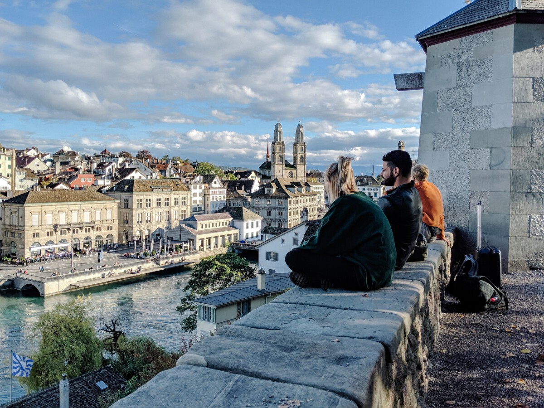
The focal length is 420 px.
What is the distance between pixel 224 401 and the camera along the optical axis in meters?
1.31

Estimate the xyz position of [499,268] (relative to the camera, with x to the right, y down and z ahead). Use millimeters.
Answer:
(2577, 731, 4797)

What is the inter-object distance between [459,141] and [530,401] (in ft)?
15.7

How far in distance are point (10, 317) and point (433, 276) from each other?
30.9 metres

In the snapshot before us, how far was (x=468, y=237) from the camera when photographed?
6422 mm

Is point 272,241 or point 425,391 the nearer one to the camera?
point 425,391

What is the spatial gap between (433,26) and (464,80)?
109cm

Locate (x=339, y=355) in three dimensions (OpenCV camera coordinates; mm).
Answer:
(262, 584, 1638)

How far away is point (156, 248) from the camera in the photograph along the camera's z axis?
51250mm

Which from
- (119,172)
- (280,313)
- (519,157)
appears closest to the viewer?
(280,313)

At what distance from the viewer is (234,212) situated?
5762 cm

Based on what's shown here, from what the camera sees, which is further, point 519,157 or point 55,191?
point 55,191

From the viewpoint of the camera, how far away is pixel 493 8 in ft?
19.8

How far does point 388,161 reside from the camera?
11.9ft

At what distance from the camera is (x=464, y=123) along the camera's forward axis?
640cm

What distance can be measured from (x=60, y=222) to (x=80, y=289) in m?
15.1

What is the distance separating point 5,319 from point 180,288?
12.5 metres

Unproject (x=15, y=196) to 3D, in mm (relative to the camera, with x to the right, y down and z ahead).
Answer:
(-30695, -948, 50688)

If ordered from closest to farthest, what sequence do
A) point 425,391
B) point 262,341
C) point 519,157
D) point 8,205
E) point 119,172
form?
point 262,341 < point 425,391 < point 519,157 < point 8,205 < point 119,172

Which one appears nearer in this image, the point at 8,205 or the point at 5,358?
the point at 5,358

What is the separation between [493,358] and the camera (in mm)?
3074

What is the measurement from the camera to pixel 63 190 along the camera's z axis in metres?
48.3

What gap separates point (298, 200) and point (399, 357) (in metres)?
66.5
